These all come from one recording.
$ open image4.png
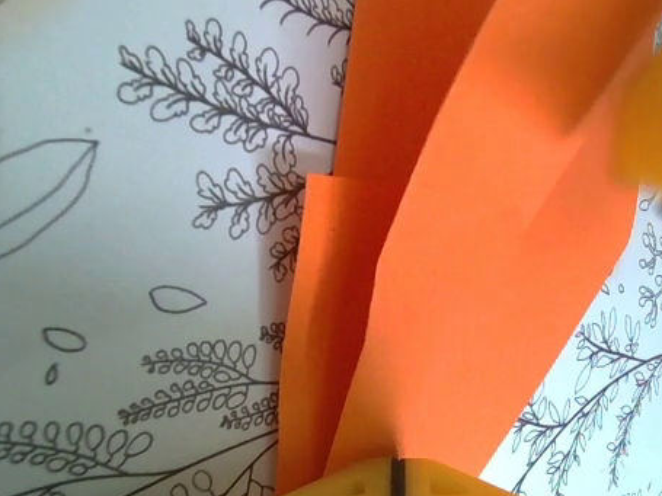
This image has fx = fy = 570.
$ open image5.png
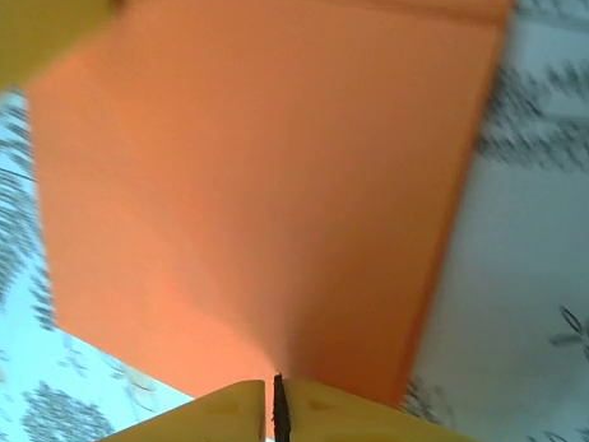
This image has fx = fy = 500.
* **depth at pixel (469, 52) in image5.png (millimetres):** 65
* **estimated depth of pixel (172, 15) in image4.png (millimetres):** 71
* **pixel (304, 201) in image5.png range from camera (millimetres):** 85
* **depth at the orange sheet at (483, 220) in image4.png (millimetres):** 96
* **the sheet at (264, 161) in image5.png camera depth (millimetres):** 85
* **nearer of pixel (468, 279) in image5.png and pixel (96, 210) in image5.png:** pixel (468, 279) in image5.png
